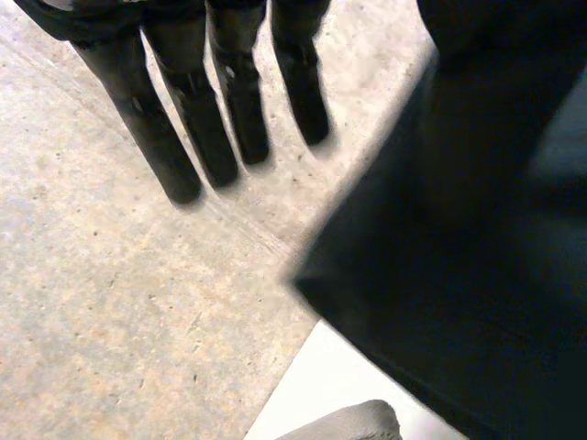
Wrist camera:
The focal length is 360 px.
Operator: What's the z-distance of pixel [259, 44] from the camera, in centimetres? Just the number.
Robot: 58.8
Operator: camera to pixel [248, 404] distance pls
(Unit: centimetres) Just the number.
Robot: 48.1
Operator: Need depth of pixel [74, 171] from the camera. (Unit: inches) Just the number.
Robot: 18.7
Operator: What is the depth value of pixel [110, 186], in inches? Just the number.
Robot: 19.1
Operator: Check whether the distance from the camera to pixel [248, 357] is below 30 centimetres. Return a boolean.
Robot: False
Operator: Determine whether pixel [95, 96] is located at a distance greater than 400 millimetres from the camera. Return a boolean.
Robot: True
